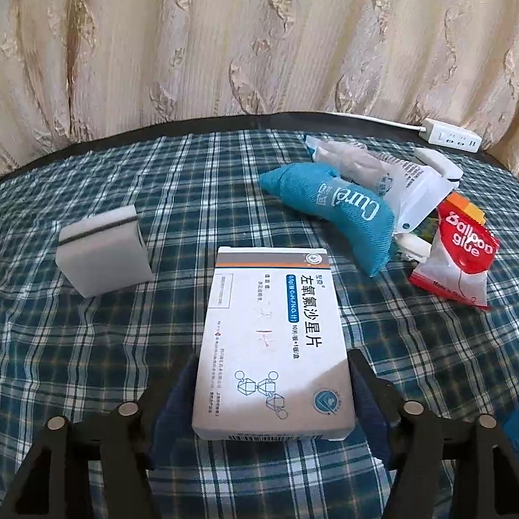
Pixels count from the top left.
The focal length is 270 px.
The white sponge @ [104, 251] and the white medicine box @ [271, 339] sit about 10.0 cm from each other.
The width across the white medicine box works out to 6.2 cm.
